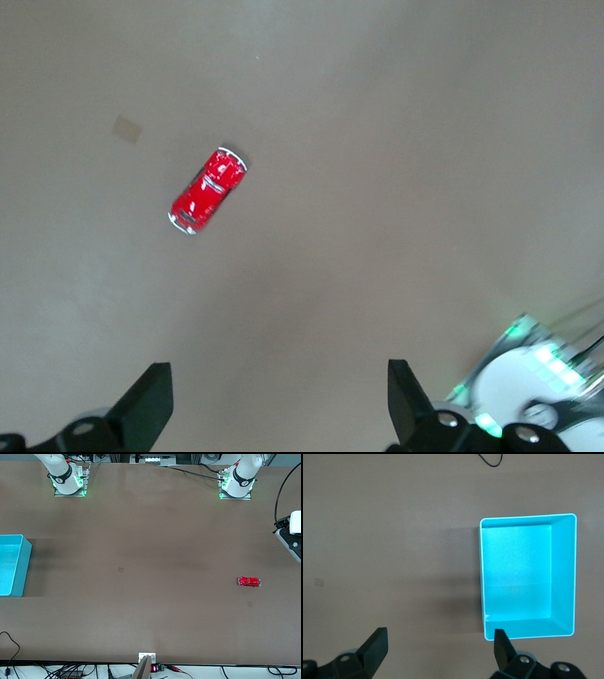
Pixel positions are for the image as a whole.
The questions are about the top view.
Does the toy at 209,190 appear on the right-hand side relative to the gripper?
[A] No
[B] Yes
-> A
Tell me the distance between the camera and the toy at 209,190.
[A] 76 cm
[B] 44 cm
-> B
